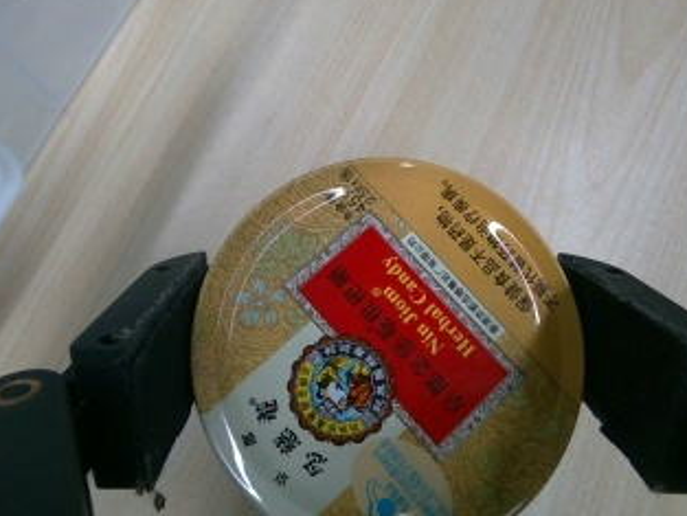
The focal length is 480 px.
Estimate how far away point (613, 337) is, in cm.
8.0
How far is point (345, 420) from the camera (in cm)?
7.8
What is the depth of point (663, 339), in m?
0.069
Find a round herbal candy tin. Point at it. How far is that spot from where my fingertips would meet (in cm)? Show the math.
Where the fingertips would meet: pixel (381, 280), depth ~ 11.2 cm
Round herbal candy tin: pixel (387, 345), depth ~ 7.9 cm
Ahead = object depth - fingertip depth = 7.9 - 11.2 = -3.3 cm
Right of the fingertips ~ -0.2 cm
Down from the fingertips ~ 0.9 cm
Distance = sqrt(ahead**2 + right**2 + down**2) = sqrt((-3.3)**2 + (-0.2)**2 + 0.9**2) = 3.4 cm
